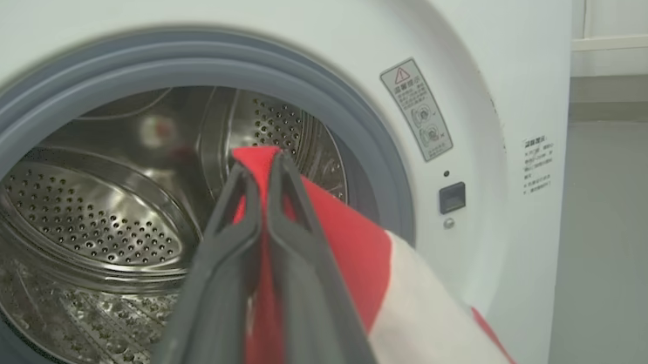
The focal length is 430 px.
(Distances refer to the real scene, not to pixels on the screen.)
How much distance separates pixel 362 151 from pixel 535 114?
0.125 meters

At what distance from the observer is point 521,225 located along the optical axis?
36.6 cm

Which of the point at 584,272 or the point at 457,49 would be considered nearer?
the point at 457,49

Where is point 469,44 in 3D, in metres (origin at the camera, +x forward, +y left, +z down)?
(0.277, -0.091, -0.087)

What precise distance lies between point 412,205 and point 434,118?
7.0 cm

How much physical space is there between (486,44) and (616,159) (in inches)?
50.05

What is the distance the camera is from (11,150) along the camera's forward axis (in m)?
0.216

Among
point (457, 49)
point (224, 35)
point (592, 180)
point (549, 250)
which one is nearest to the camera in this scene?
point (224, 35)

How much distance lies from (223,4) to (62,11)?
8.3cm

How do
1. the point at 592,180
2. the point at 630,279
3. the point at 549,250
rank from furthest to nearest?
1. the point at 592,180
2. the point at 630,279
3. the point at 549,250

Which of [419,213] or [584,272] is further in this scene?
[584,272]

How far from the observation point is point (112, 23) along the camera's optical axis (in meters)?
0.208

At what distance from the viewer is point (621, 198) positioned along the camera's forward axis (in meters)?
1.151

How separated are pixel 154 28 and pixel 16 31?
6.9cm

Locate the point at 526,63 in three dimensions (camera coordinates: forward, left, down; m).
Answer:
(0.292, -0.132, -0.079)

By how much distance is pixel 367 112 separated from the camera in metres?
0.287

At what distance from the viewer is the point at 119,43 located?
0.214m

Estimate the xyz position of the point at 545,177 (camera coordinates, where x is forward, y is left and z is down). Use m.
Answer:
(0.343, -0.165, -0.004)

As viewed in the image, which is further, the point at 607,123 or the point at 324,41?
the point at 607,123

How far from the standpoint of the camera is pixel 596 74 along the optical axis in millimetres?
1710

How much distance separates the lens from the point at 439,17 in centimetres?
26.9

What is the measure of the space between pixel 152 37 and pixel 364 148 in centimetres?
15.7

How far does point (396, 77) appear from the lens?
0.281 m
